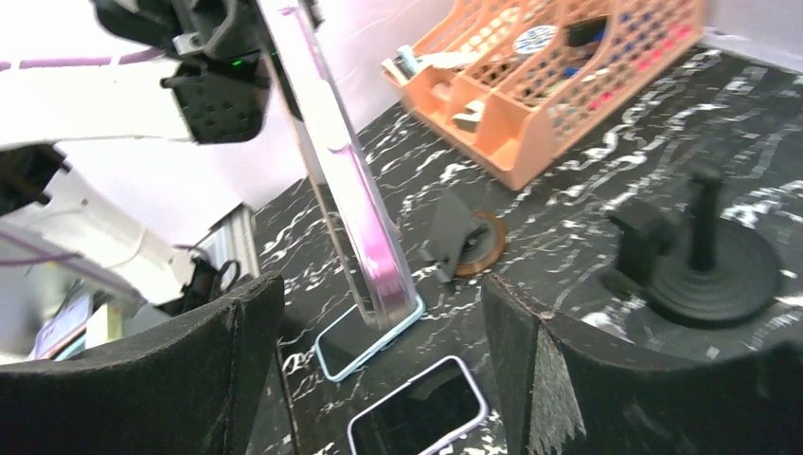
**Question:** From the spot where the gripper fingertips meet, where is the phone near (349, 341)? I want three numbers in inches, along the camera axes x right, y up, z backward.
**Answer:** (-2.3, -4.9, -14.9)

**Question:** Give me the position of the brown disc, taking the gripper's closed fingertip point as the reference, in inches along the camera axes (x right, y up, z backward).
**Answer:** (3.8, -1.0, -13.7)

